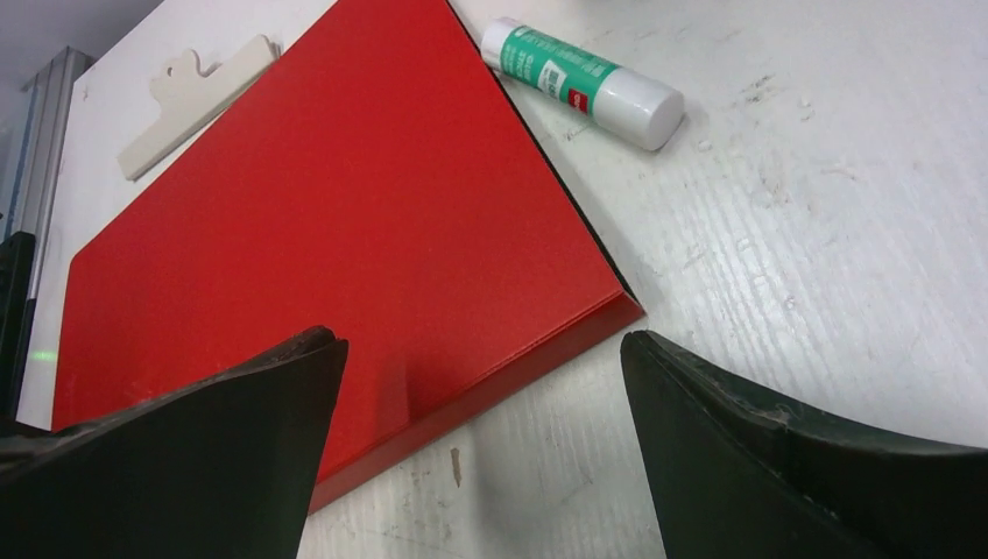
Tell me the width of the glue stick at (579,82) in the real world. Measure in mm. Something like 19 mm.
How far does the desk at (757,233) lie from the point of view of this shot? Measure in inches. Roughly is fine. The desk at (757,233) sits about 6 in away.
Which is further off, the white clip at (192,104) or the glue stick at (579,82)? The white clip, I'd say.
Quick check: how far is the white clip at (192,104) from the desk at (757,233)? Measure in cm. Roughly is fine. Approximately 34 cm.
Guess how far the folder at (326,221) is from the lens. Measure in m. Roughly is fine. About 0.21 m from the camera.
